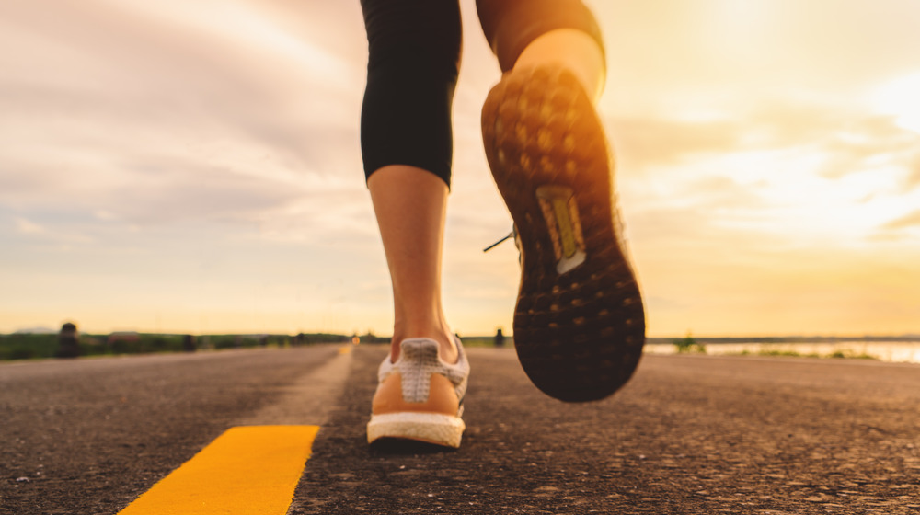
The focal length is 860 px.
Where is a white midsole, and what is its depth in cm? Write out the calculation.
Position in the image: (417, 428)
Endpoints: (367, 425), (465, 429)
Apparent span = √((465 - 367)² + (429 - 425)²) = 98 px
Physical span ≈ 8.6 cm
Distance from the camera = focal length × physical span / apparent span = 860 × 8.6 / 98 = 75.5 cm
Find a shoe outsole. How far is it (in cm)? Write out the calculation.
Position in the image: (584, 217)
Endpoints: (534, 68), (595, 399)
Apparent span = √((595 - 534)² + (399 - 68)²) = 337 px
Physical span ≈ 24.0 cm
Distance from the camera = focal length × physical span / apparent span = 860 × 24.0 / 337 = 61.2 cm
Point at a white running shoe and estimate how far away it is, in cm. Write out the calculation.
Position in the image: (420, 395)
Endpoints: (399, 438), (454, 337)
Apparent span = √((454 - 399)² + (438 - 337)²) = 115 px
Physical span ≈ 10.4 cm
Distance from the camera = focal length × physical span / apparent span = 860 × 10.4 / 115 = 77.8 cm
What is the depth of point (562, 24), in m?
0.694
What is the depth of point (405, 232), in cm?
77.7
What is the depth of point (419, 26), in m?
0.820
